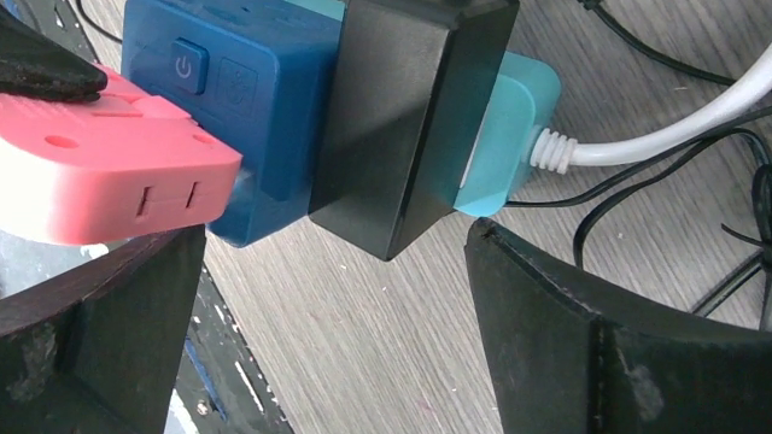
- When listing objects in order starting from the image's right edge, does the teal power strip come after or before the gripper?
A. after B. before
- B
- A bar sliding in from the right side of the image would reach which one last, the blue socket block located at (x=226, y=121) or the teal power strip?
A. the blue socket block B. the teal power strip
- A
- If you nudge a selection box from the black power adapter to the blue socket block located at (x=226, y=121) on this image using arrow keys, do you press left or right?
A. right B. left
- B
